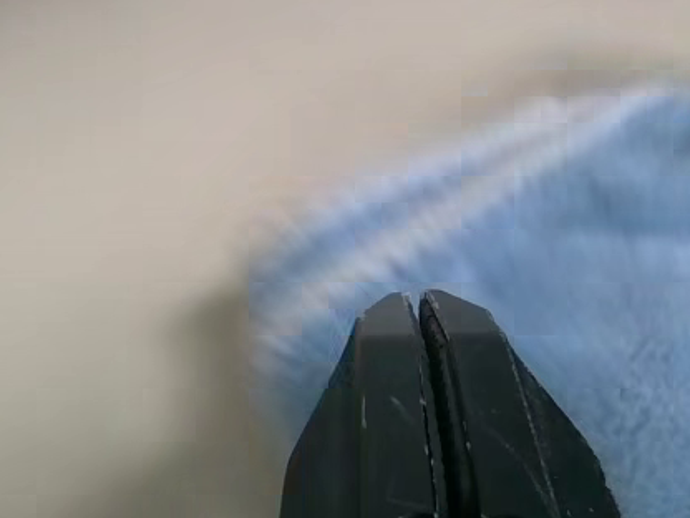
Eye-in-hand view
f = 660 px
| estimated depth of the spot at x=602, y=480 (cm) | 6.3 |
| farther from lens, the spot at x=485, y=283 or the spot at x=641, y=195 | spot at x=641, y=195 |
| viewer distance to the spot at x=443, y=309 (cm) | 8.5 |
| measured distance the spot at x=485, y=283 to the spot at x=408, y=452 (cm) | 7.1 |
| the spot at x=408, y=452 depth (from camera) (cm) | 6.2 |
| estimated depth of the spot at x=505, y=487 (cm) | 6.0 |
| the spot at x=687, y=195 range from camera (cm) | 15.6 |
